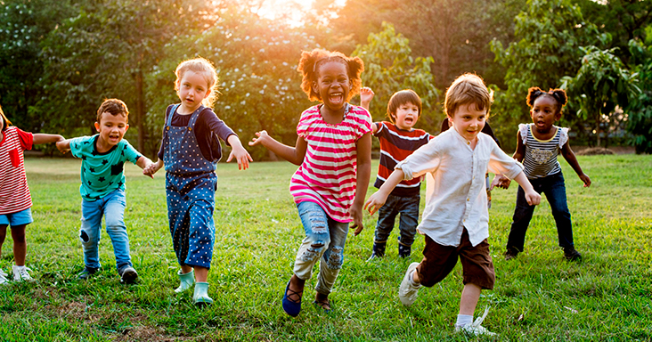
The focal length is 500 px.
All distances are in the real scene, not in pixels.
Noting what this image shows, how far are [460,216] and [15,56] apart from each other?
33174mm

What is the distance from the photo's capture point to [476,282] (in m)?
3.05

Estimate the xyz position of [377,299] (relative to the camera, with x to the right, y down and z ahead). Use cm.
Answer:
(38, 95, 369)

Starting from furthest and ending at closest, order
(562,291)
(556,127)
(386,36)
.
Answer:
(386,36) → (556,127) → (562,291)

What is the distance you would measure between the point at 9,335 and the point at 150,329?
2.60ft

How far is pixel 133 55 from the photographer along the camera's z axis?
2477 cm

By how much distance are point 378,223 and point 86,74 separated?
2690 cm

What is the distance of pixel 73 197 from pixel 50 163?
16066 mm

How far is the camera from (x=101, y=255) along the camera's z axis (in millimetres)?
5000

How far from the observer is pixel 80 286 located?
3.93 m

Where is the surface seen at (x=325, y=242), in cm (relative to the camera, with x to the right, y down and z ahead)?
(0, 45, 315)

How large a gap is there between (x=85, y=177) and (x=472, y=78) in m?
3.17

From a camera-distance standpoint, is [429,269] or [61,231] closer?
[429,269]

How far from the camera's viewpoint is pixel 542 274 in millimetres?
4145

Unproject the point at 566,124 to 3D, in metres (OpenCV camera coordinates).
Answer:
(10.39, -2.02, 21.59)

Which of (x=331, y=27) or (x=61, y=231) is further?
(x=331, y=27)

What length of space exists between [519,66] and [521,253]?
20.3m

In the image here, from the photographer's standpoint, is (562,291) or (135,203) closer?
(562,291)

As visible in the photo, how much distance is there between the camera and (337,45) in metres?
27.0

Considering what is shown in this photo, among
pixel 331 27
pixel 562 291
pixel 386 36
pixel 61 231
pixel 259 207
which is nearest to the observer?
pixel 562 291

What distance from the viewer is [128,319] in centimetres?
332

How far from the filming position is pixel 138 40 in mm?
25016

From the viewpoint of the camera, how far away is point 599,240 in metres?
5.22
